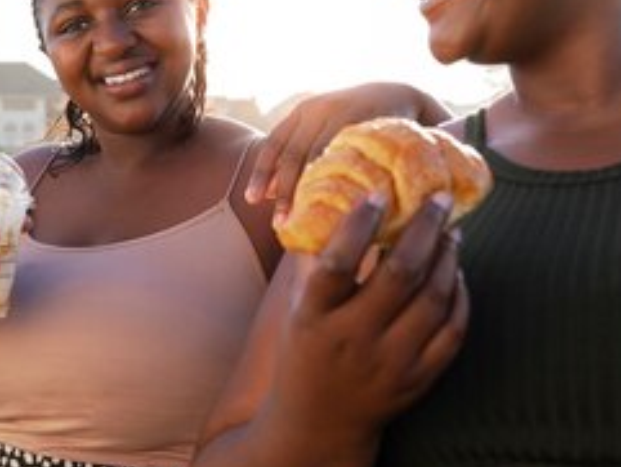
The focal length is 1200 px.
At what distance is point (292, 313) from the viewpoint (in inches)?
51.6

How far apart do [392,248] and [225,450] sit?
16.3 inches

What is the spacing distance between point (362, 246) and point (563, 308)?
28 centimetres

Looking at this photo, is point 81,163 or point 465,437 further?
point 81,163

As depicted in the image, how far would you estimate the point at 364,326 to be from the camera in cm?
126

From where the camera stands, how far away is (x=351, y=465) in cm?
140

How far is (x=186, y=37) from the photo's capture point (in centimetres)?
250

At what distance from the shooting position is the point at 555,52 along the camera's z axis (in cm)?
162

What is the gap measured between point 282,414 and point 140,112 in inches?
46.6

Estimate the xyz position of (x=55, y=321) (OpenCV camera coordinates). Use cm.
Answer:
(-48, 17, 226)

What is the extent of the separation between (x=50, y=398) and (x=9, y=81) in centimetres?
5265

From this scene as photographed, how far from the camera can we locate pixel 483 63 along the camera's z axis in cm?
160

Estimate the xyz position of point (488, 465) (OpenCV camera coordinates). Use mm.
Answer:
(205, 269, 1400)

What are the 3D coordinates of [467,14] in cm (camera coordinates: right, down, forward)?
(20, -28, 156)

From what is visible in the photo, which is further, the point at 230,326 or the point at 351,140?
the point at 230,326

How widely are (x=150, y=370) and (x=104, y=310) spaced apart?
0.15 meters

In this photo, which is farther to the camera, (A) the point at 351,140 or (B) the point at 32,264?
(B) the point at 32,264

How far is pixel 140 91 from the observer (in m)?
2.44

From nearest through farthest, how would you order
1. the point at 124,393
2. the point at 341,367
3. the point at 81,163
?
the point at 341,367 → the point at 124,393 → the point at 81,163

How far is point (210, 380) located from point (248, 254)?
0.26 meters

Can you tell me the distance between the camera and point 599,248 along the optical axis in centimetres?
140

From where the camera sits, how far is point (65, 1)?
240 centimetres

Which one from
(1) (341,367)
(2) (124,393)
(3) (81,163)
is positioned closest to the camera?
(1) (341,367)
